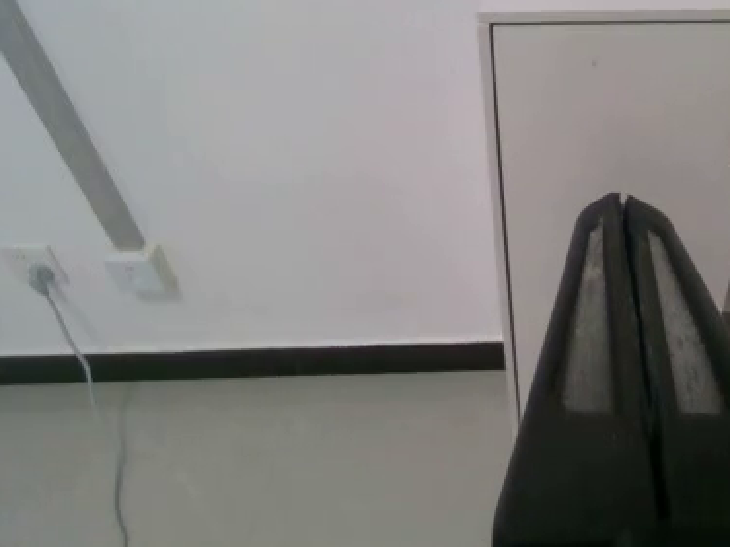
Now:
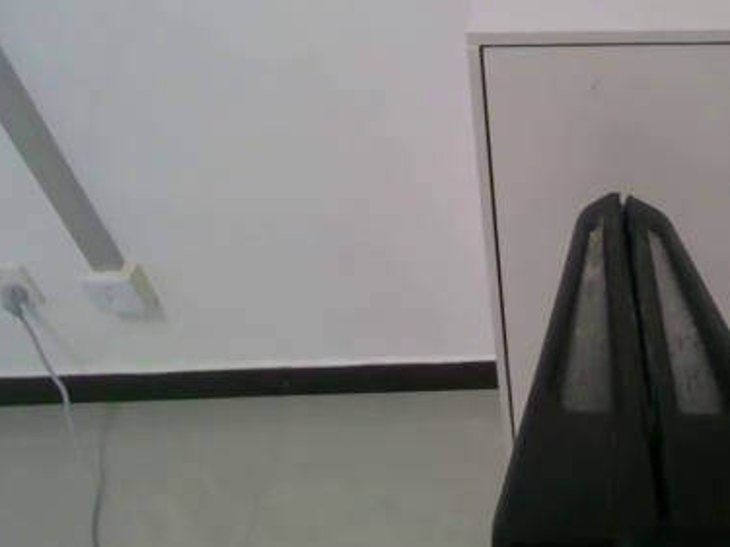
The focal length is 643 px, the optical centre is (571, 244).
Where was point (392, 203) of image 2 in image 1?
[402, 186]
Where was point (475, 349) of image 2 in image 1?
[484, 329]
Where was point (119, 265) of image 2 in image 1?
[141, 245]
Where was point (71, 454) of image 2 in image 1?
[93, 430]
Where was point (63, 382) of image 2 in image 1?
[87, 361]
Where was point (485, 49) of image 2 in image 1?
[494, 27]
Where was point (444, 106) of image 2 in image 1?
[453, 91]
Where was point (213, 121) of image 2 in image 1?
[233, 106]
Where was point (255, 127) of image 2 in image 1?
[273, 112]
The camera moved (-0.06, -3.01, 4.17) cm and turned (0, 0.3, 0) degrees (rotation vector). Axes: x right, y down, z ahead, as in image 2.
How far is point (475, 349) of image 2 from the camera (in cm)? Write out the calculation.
Same point in image 1: (484, 329)
Lens distortion: small
Without the rotation = (484, 329) rotated by (0, -0.3, 0) degrees = (481, 329)
Parallax in y = 329 - 349 = -20 px
Pixels from centre = 329 - 244 = 85 px
Depth = (focal length * move down - pixels from centre * move ahead) / parallax = (643 * (-3.01) - 85 * 4.17) / (-20) = (-1935.43 - 354.45) / (-20) = -2289.88 / (-20) = 114.5 cm
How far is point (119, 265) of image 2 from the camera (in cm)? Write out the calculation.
Same point in image 1: (141, 245)
Lens distortion: small
Without the rotation = (141, 245) rotated by (0, -0.3, 0) degrees = (136, 245)
Parallax in y = 245 - 265 = -20 px
Pixels from centre = 245 - 244 = 1 px
Depth = (focal length * move down - pixels from centre * move ahead) / parallax = (643 * (-3.01) - 1 * 4.17) / (-20) = (-1935.43 - 4.17) / (-20) = -1939.6 / (-20) = 97.0 cm
